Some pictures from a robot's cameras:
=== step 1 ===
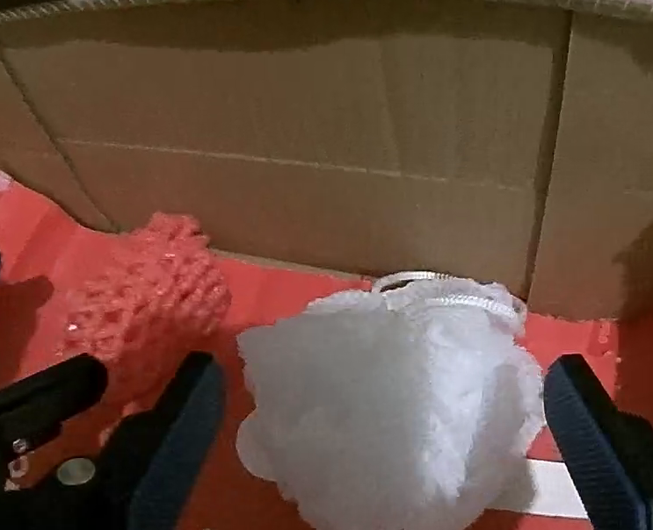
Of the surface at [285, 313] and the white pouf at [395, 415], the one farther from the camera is the surface at [285, 313].
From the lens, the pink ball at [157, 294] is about 19.7 cm away.
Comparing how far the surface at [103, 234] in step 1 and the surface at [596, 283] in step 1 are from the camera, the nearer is the surface at [596, 283] in step 1.
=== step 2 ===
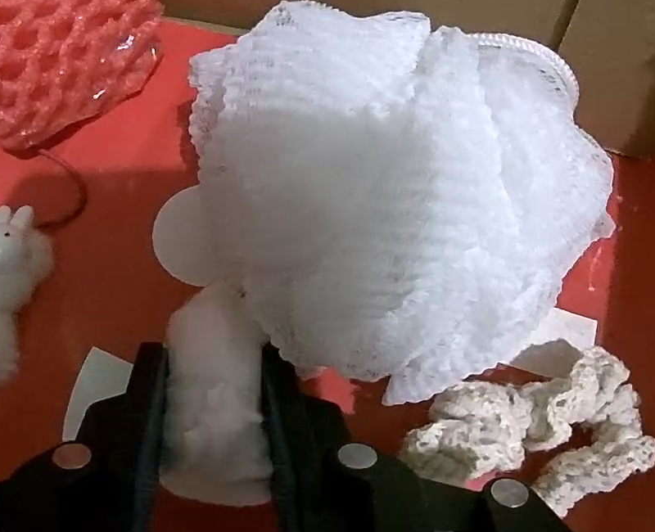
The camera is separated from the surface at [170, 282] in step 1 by 20.1 cm.
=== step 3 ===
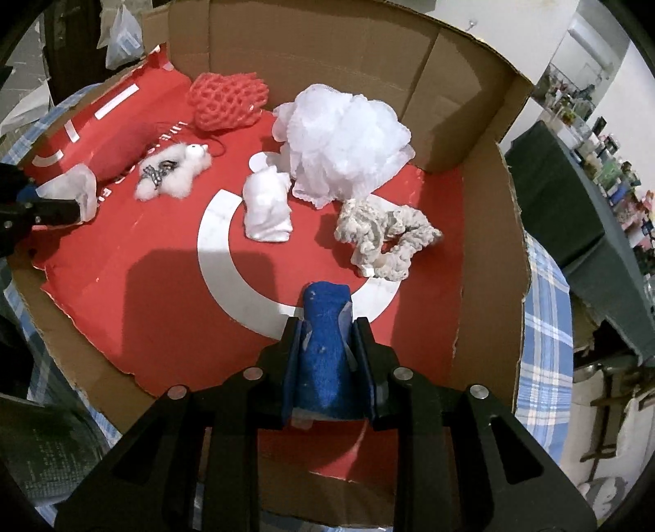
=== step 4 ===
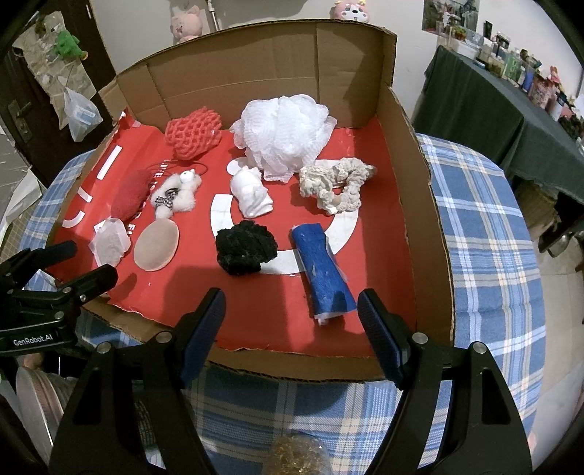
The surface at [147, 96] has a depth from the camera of 22.3 cm.
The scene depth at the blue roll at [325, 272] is 14.8 cm.
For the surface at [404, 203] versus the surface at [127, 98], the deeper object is the surface at [127, 98].
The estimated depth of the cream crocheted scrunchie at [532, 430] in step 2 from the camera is 10.7 cm.
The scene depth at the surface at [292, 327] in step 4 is 14.7 cm.
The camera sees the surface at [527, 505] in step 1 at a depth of 16.9 cm.
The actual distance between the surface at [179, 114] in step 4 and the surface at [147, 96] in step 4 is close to 6.0 cm.
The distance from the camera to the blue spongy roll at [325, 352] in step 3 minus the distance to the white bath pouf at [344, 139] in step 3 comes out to -3.7 cm.
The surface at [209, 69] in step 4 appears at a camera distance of 19.9 cm.
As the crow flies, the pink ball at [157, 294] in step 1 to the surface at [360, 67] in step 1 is 11.3 cm.
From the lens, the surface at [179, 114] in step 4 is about 25.5 cm away.
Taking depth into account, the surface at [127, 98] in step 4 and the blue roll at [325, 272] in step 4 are 35.0 cm apart.
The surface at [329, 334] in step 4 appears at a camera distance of 14.2 cm.
